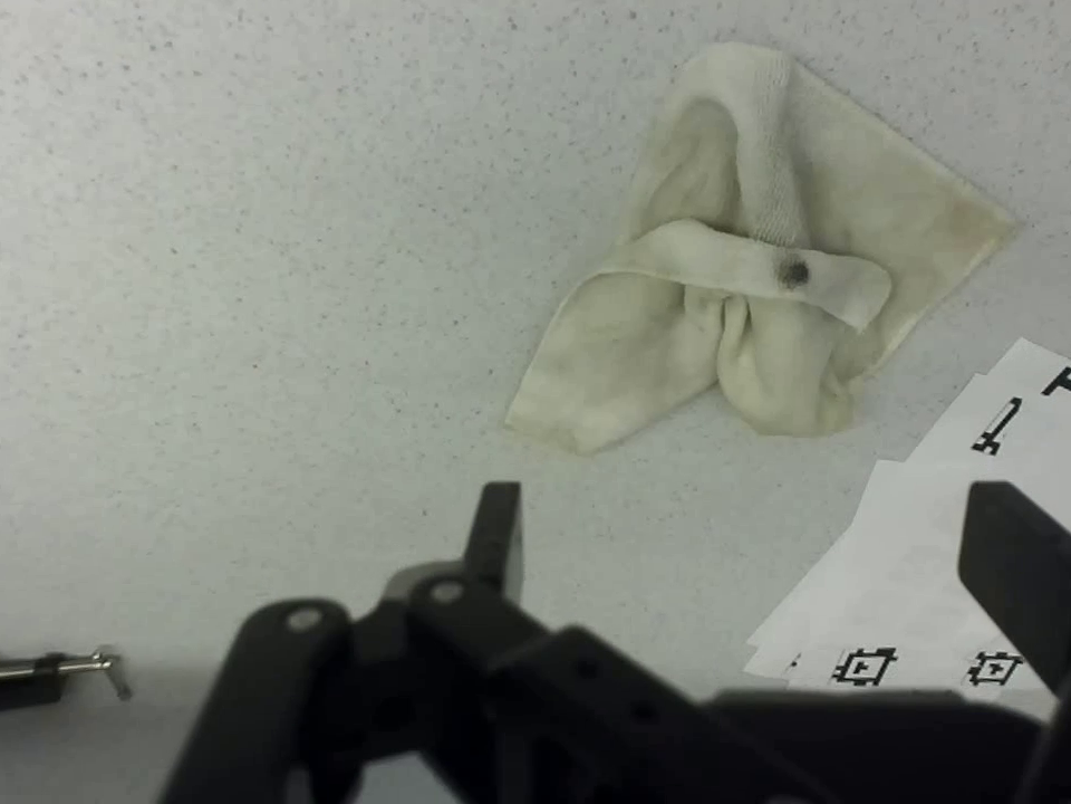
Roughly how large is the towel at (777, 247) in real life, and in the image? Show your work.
Physical size ≈ 18.7 cm
Endpoints: (657, 418), (872, 115)
Size in the image = √((872 − 657)² + (418 − 115)²) = 372 px
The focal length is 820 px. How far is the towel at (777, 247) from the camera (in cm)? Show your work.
Distance = focal length × physical size / size in the image = 820 × 18.7 / 372 = 41.2 cm
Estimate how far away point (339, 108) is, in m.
0.354
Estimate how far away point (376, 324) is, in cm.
41.7
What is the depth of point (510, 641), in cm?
10.2
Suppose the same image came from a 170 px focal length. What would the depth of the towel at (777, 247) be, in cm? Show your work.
Distance = focal length × physical size / size in the image = 170 × 18.7 / 372 = 8.5 cm
